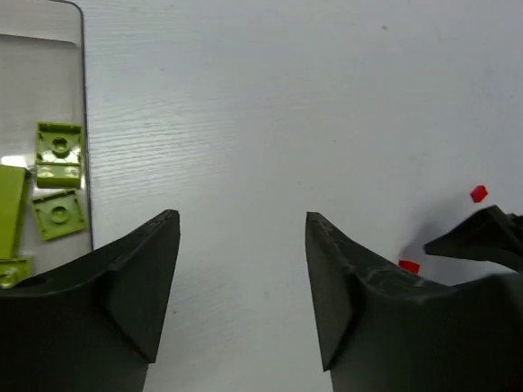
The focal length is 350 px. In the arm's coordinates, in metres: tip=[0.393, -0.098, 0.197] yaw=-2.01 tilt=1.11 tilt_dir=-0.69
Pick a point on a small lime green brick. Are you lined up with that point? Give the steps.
Small lime green brick: pixel (59, 140)
Spot straight below the gripper: (156, 229)
Error right in the picture ≈ -0.082 m
Error up in the picture ≈ 0.066 m
Picture right, in the arm's axes = (cos(yaw), sin(yaw)) = (cos(-2.01), sin(-2.01)) = (-0.425, -0.905)
Picture up, in the arm's axes = (-sin(yaw), cos(yaw)) = (0.905, -0.425)
Move = error right × picture right + error up × picture up = -0.082 × (-0.425, -0.905) + 0.066 × (0.905, -0.425) = (0.095, 0.046) m
Goal = tip + move = (0.393, -0.098) + (0.095, 0.046) = (0.488, -0.052) m
Distance to move = √(0.095² + 0.046²) = 0.106 m
Lined up (within 0.02 m)? 0.106 ≥ 0.02, so no
